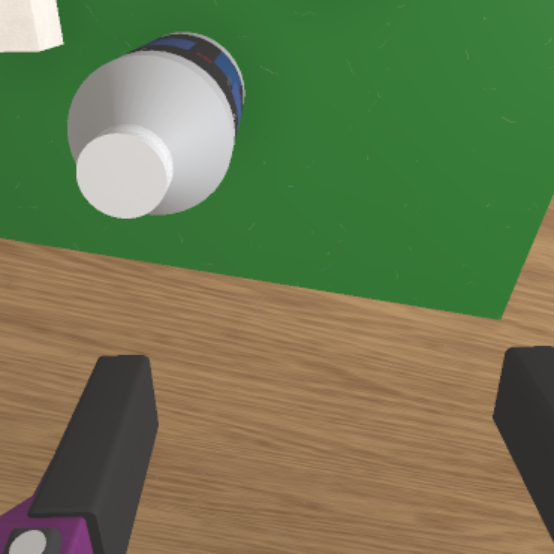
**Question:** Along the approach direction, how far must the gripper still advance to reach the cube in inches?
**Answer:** 8.0 in

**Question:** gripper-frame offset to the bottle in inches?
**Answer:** left 2.1 in, up 1.3 in and forward 4.0 in

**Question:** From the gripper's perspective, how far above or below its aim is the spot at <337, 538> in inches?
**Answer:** down 14.8 in

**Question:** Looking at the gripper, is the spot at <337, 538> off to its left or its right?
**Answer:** right

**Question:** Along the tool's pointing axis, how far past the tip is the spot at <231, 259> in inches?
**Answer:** 9.3 in

